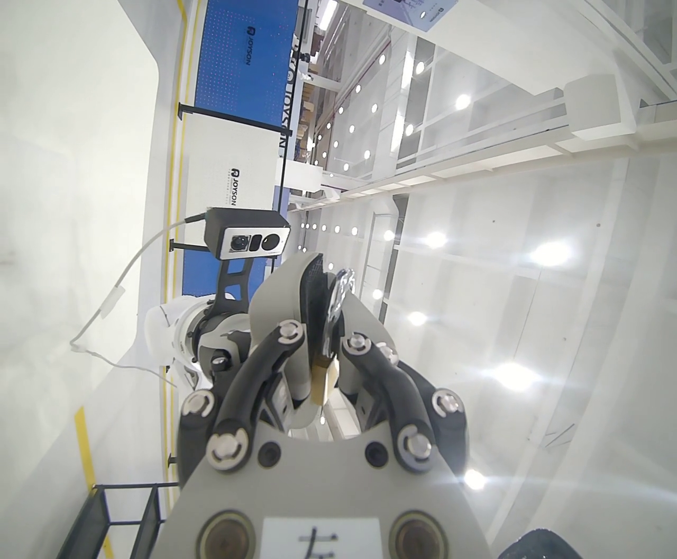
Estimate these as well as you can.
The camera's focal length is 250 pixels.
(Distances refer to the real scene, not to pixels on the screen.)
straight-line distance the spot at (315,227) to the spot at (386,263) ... 10 feet
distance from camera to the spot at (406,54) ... 20 feet
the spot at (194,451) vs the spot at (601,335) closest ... the spot at (194,451)
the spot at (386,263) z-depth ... 23 feet
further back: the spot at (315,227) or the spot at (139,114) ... the spot at (315,227)
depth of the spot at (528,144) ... 13 feet
